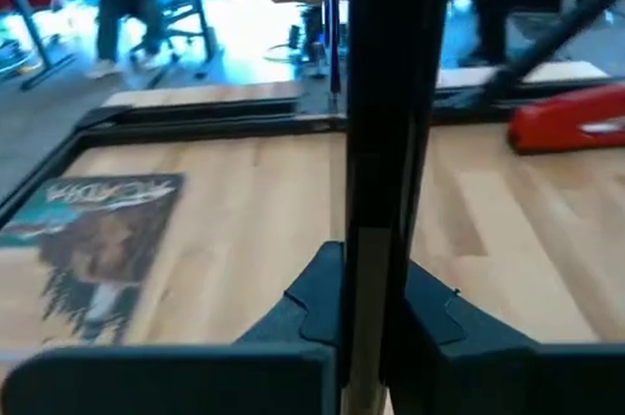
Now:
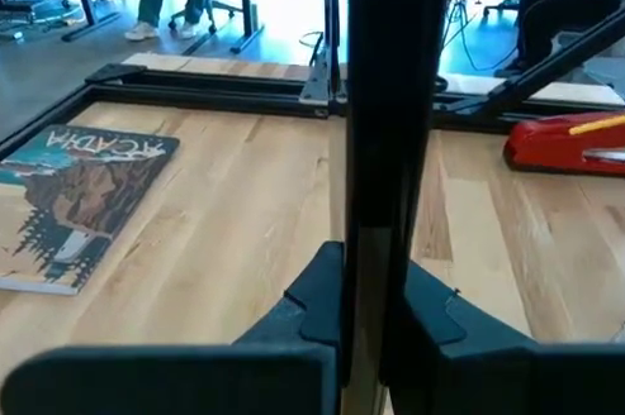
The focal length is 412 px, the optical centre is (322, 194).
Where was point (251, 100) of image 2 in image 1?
[247, 124]
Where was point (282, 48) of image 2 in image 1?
[246, 67]
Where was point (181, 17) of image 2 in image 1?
[141, 49]
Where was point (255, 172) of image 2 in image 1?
[269, 196]
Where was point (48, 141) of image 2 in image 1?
[48, 196]
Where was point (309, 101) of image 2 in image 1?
[306, 117]
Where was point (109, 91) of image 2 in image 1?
[100, 136]
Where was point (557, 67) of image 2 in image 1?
[542, 50]
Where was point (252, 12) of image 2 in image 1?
[210, 34]
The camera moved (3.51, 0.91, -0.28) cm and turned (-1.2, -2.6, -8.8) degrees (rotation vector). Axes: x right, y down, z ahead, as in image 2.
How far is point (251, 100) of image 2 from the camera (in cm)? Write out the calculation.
Same point in image 1: (247, 124)
Lens distortion: small
Corrected for the turn = (247, 124) rotated by (1.2, 2.6, 8.8) degrees = (278, 106)
Shift in x = 278 - 251 = 27 px
Pixels from centre = 278 - 322 = -44 px
Depth = (focal length · move right - pixels from centre · move ahead) / shift = (412 · 3.51 - (-44) · (-0.28)) / 27 = (1446.12 - 12.32) / 27 = 1433.8 / 27 = 53.1 cm
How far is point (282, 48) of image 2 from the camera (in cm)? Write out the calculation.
Same point in image 1: (246, 67)
Lens distortion: small
Corrected for the turn = (246, 67) rotated by (1.2, 2.6, 8.8) degrees = (286, 50)
Shift in x = 286 - 282 = 4 px, too small to triangulate
Depth ≈ 333.0 cm
